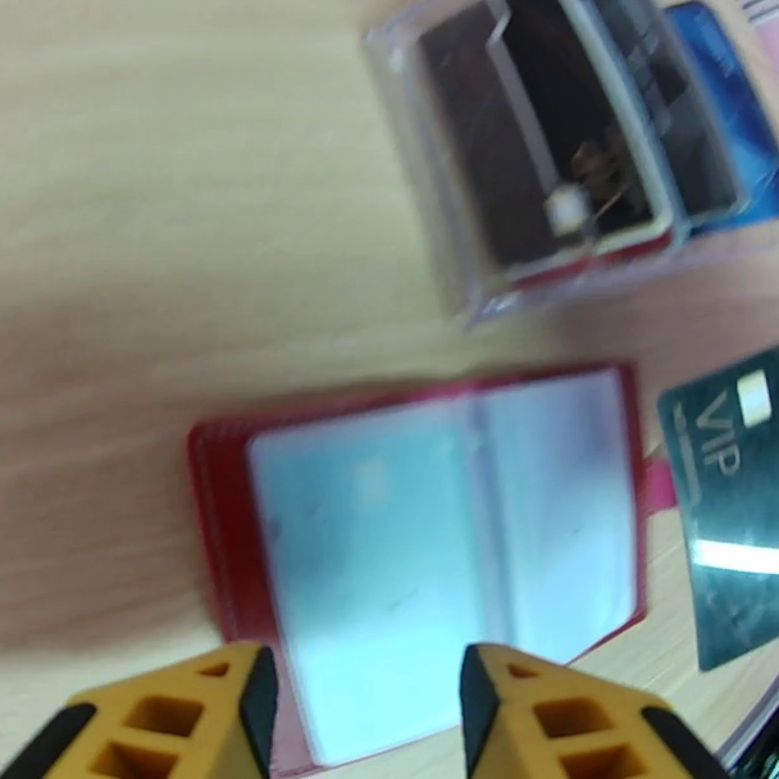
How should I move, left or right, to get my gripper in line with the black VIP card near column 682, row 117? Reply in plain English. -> I'd say right.
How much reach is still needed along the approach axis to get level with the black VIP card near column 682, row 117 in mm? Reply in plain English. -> It's 87 millimeters.
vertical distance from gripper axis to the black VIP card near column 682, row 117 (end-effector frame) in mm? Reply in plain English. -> Moving 104 millimeters up aligns it.
